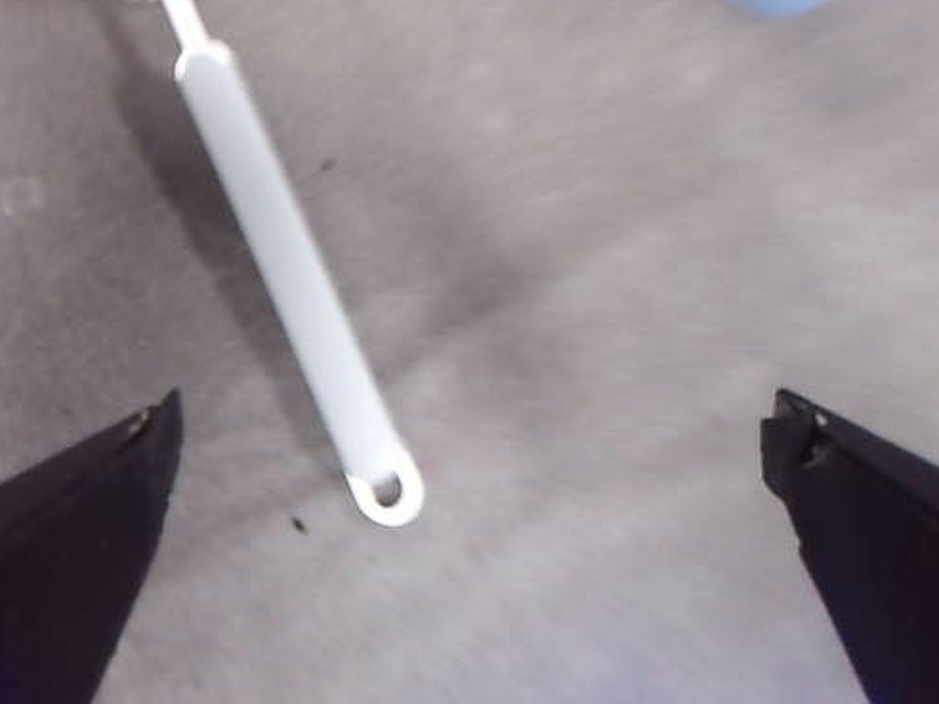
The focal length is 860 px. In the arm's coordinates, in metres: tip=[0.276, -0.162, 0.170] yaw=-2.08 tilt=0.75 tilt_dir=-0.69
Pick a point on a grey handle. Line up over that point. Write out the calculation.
Grey handle: at (283, 268)
Spot straight below the gripper: (403, 511)
Offset right in the image ≈ -0.040 m
Offset up in the image ≈ 0.064 m
Image right, in the arm's axes = (cos(yaw), sin(yaw)) = (cos(-2.08), sin(-2.08)) = (-0.487, -0.873)
Image up, in the arm's axes = (-sin(yaw), cos(yaw)) = (0.873, -0.487)
Move = offset right × image right + offset up × image up = -0.040 × (-0.487, -0.873) + 0.064 × (0.873, -0.487) = (0.075, 0.004) m
Target = tip + move = (0.276, -0.162) + (0.075, 0.004) = (0.351, -0.158) m
Length of the move = √(0.075² + 0.004²) = 0.075 m
Already lined up (within 0.02 m)? 0.075 ≥ 0.02, so no
